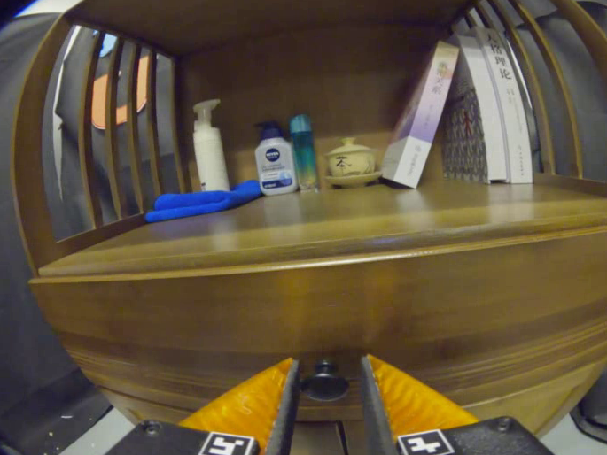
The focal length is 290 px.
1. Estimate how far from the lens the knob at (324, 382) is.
~124 mm
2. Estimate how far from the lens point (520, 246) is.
~105 mm
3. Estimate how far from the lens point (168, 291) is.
~136 mm
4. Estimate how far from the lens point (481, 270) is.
~112 mm
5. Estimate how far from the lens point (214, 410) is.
~85 mm
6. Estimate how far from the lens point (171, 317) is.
~141 mm
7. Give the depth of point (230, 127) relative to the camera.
~479 mm
